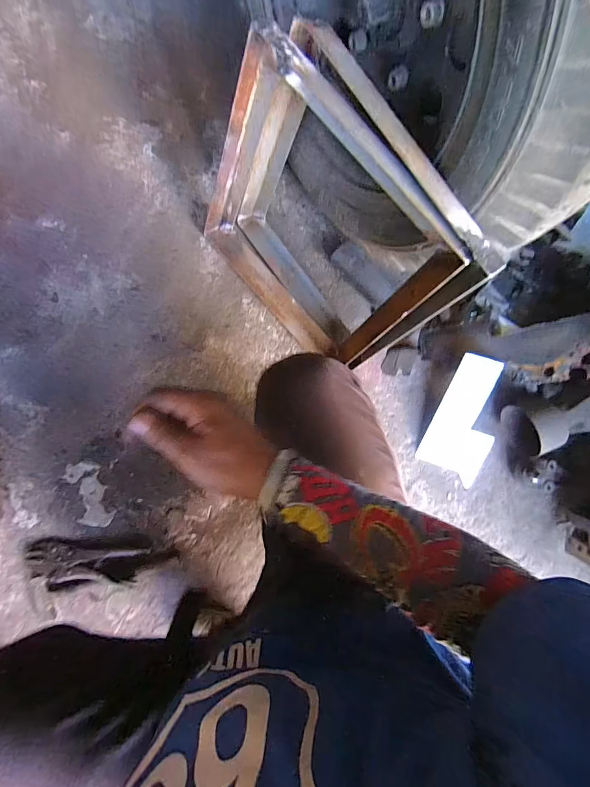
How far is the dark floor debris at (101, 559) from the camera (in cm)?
68.6
